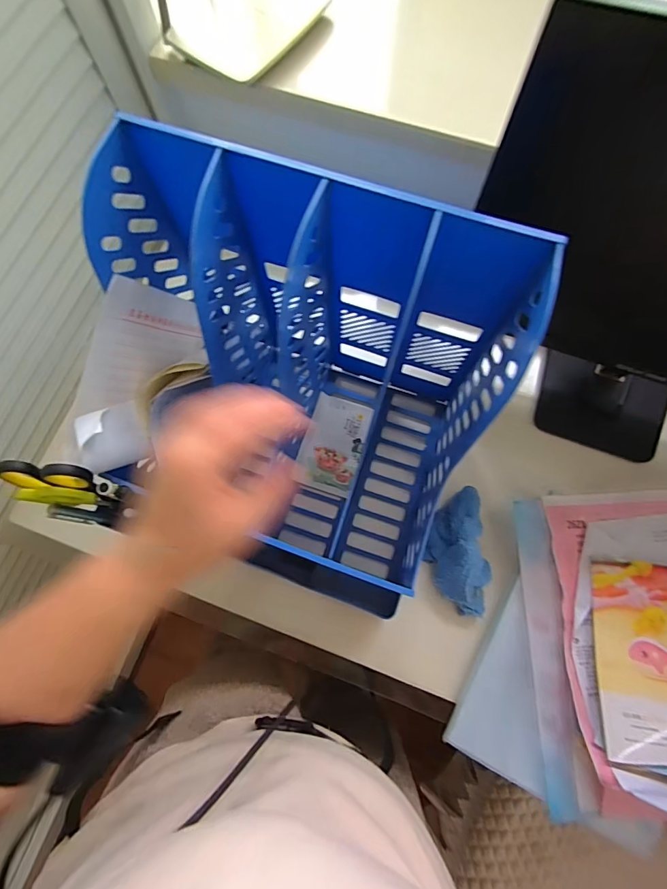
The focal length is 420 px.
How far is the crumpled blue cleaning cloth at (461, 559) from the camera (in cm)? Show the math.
Opposite edges: (458, 491), (478, 617)
Actual size ~ 14.8 cm
Size in the image = sqrt((478 - 458)**2 + (617 - 491)**2) = 128 px
Distance = focal length * actual size / size in the image = 420 * 14.8 / 128 = 48.6 cm
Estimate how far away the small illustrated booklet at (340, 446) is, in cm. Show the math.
Opposite edges: (348, 399), (318, 490)
Actual size ~ 12.4 cm
Size in the image = sqrt((348 - 318)**2 + (490 - 399)**2) = 96 px
Distance = focal length * actual size / size in the image = 420 * 12.4 / 96 = 54.2 cm
